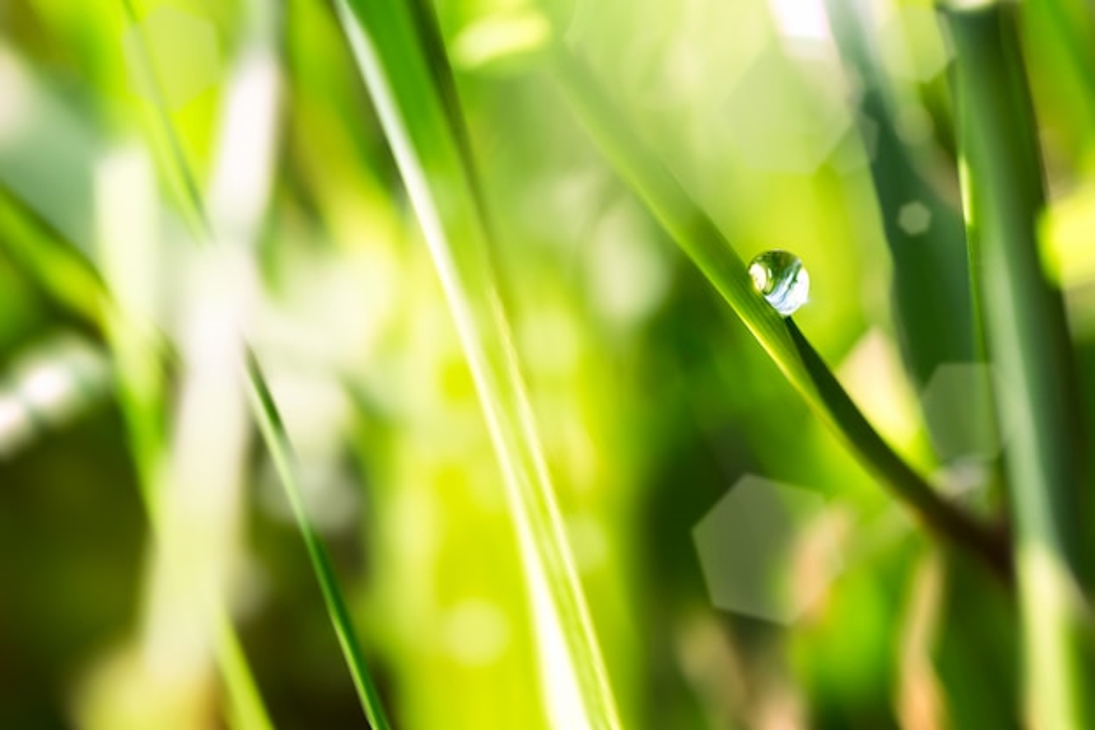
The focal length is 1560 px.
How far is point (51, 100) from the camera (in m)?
0.113
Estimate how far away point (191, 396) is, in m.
0.111
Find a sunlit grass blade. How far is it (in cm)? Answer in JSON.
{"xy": [758, 312], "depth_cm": 9.3}
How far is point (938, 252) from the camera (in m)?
0.114
